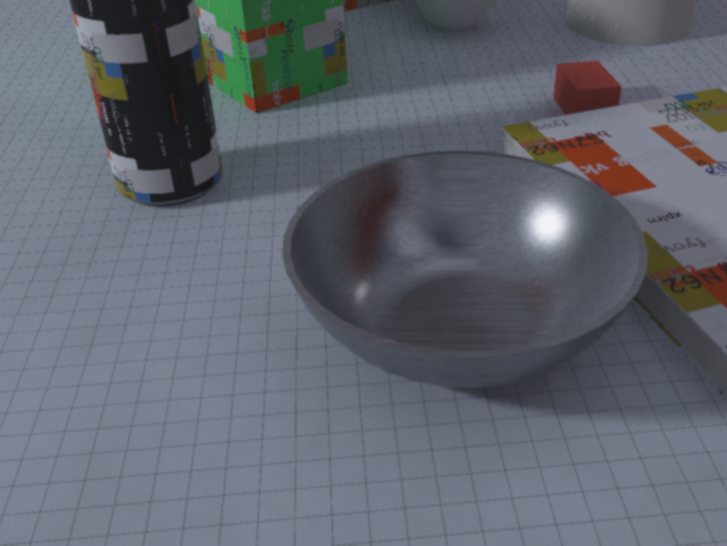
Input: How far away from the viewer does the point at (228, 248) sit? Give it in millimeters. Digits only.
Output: 386
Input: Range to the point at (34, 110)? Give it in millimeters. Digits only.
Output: 513
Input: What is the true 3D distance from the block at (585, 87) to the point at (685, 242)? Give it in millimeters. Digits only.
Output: 149
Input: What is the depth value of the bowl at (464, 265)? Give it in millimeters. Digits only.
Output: 359
